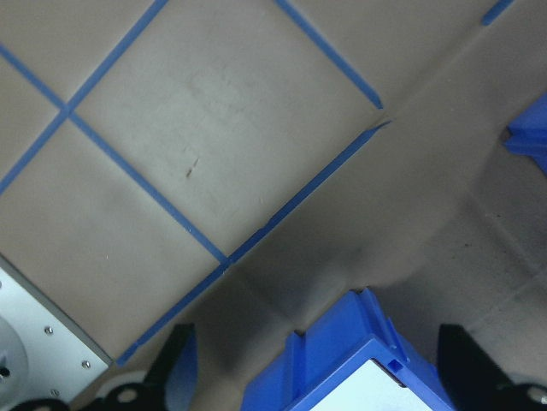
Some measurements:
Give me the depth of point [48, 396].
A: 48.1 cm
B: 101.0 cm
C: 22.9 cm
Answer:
A
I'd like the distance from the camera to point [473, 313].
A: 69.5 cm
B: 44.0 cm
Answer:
B
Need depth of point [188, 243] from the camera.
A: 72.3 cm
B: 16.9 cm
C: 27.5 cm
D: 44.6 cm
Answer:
D
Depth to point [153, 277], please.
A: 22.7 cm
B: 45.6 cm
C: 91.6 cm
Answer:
B
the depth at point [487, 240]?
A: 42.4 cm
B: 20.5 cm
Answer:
A
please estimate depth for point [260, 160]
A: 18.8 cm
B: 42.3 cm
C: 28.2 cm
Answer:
B
